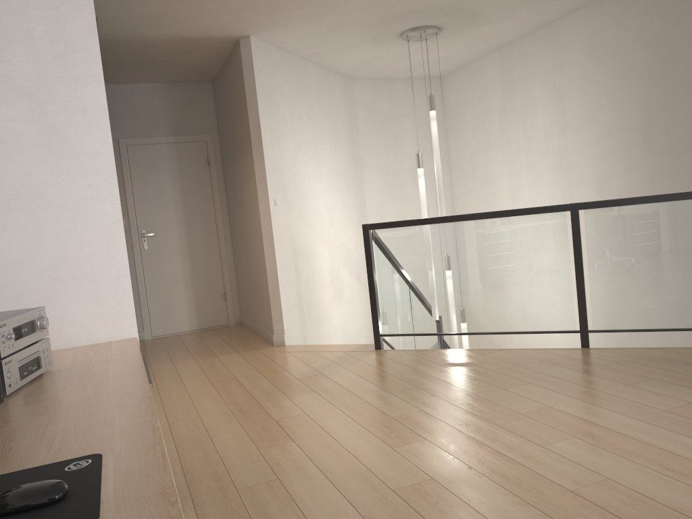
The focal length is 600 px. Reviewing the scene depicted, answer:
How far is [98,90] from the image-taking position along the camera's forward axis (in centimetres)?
197

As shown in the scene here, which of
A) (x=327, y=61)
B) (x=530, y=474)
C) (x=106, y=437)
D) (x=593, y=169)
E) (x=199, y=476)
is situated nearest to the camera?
(x=106, y=437)

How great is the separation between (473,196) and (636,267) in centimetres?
343

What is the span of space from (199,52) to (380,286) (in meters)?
2.73

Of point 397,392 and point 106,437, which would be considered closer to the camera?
point 106,437

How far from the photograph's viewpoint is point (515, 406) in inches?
123

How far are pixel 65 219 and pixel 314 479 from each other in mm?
1426

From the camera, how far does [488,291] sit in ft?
14.4

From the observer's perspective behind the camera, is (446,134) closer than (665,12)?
No

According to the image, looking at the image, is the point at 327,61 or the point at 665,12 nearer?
the point at 665,12

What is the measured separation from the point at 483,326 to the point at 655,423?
177cm

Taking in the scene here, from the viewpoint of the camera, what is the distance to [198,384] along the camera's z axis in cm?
429

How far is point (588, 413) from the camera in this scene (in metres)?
2.92

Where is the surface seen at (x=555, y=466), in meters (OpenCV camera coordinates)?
(0.84, 0.83, 2.39)

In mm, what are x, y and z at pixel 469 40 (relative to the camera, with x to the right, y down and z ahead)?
(1243, -2203, 6039)

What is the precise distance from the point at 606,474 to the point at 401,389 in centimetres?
151

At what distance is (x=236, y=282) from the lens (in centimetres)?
675

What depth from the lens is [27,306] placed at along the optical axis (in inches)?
75.1

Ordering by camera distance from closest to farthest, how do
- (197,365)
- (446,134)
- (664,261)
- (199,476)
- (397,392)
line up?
(199,476) → (397,392) → (664,261) → (197,365) → (446,134)

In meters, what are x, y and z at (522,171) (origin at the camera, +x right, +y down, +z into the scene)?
(1.88, -0.93, 6.37)

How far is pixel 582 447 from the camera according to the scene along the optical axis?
2537 mm

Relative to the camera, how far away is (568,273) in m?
4.15

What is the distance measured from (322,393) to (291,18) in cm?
299
